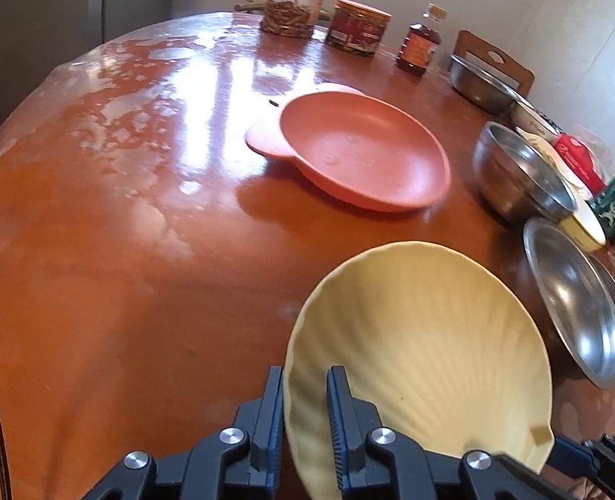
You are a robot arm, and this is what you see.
Prompt: Find the depth of the shell plate at [419, 346]. (Unit: m)
Response: approx. 0.148 metres

Prompt: Estimate the distance from the camera to the spot at pixel [80, 352]. (Unit: m)
Response: approx. 0.107 metres

Prompt: how far away is the shell plate at [419, 346] from the round table at [108, 245]
(Unit: m)
Response: approx. 0.173 metres

Prompt: Checking: how far is the spot at pixel [314, 210] from my camera right now? (Unit: m)
Response: approx. 0.193 metres

Prompt: From the camera, how far is the round table at [108, 245]? (Unit: m)
Response: approx. 0.143 metres

Prompt: Estimate depth: the spot at pixel [479, 428]. (Unit: m)
Response: approx. 0.127 metres

